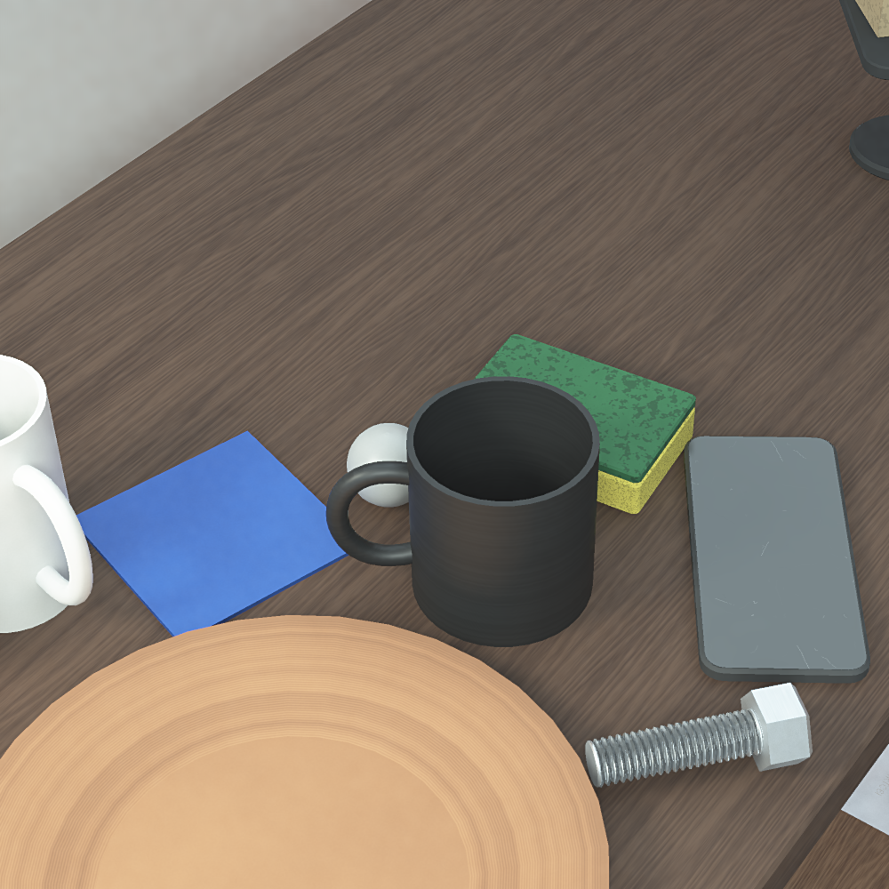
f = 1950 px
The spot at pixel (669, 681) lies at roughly 0.846 m from the camera.
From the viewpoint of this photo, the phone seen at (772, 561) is 0.887 m away.
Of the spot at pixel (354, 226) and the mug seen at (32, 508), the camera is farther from the spot at pixel (354, 226).
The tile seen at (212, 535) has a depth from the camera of 0.914 m.
